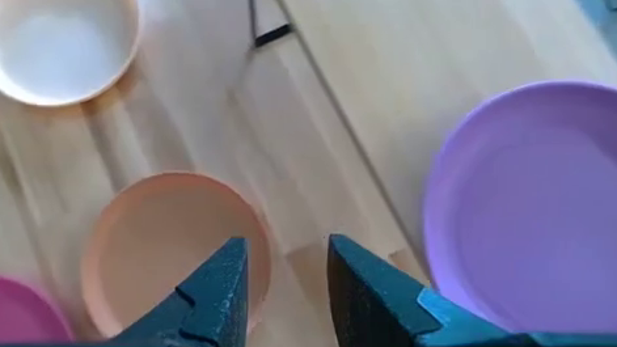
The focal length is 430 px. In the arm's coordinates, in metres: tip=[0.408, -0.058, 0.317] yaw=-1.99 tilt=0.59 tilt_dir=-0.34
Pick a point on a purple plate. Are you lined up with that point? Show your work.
Purple plate: pixel (556, 208)
Where the gripper would land: (277, 275)
Offset right in the picture ≈ 0.185 m
Offset up in the picture ≈ 0.041 m
Picture right, in the arm's axes = (cos(yaw), sin(yaw)) = (cos(-1.99), sin(-1.99)) = (-0.407, -0.913)
Picture up, in the arm's axes = (-sin(yaw), cos(yaw)) = (0.913, -0.407)
Move = offset right × picture right + offset up × picture up = 0.185 × (-0.407, -0.913) + 0.041 × (0.913, -0.407) = (-0.038, -0.186) m
Target = tip + move = (0.408, -0.058) + (-0.038, -0.186) = (0.370, -0.244) m
Length of the move = √((-0.038)² + (-0.186)²) = 0.190 m
Lined up (within 0.02 m)? 0.190 ≥ 0.02, so no
